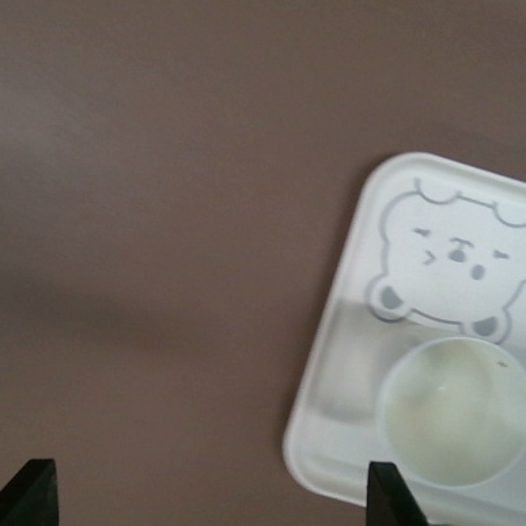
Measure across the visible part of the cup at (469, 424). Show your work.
True span ≈ 8.4 cm
Edges: (405, 360), (508, 463)
Span in the image = √((508 − 405)² + (463 − 360)²) = 146 px
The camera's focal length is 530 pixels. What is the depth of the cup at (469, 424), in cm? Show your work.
Distance = focal length × true span ÷ span in the image = 530 × 8.4 ÷ 146 = 30.5 cm
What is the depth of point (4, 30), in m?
0.32
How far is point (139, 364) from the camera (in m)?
0.34
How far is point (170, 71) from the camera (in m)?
0.32
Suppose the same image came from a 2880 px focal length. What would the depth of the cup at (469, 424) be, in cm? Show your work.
Distance = focal length × true span ÷ span in the image = 2880 × 8.4 ÷ 146 = 165.7 cm
